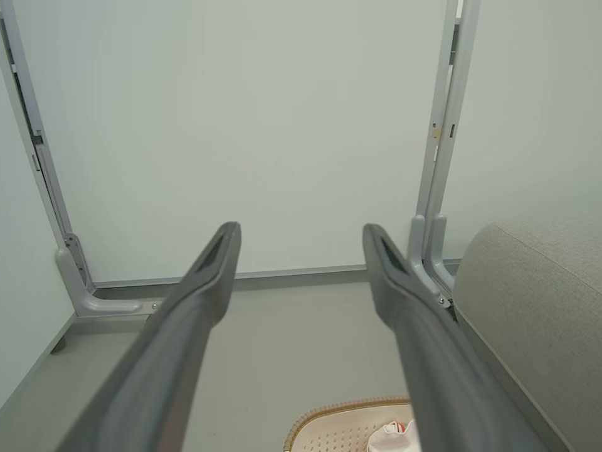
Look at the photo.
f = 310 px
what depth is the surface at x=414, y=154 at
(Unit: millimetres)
It's about 835 millimetres away.
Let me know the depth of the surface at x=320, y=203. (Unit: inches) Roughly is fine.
Somewhere near 34 inches.
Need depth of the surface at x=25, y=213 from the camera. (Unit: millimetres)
It's 576 millimetres away.
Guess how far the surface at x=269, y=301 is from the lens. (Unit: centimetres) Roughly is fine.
It's roughly 91 centimetres from the lens.
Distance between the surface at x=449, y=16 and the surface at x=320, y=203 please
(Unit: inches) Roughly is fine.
Estimated: 21 inches.
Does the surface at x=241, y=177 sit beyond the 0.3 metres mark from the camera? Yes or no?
yes
